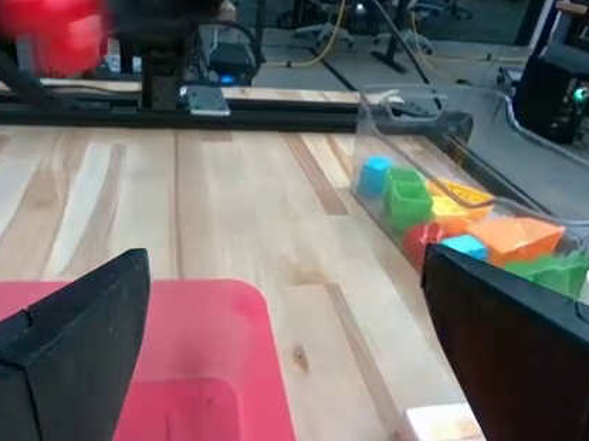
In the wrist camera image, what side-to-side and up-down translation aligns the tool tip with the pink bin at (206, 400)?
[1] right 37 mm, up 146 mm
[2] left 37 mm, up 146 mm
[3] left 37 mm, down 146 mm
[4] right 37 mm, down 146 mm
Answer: 3
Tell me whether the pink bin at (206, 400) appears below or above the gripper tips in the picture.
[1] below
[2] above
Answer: 1
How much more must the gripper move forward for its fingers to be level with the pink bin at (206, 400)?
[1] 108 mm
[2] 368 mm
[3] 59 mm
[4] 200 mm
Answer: 1
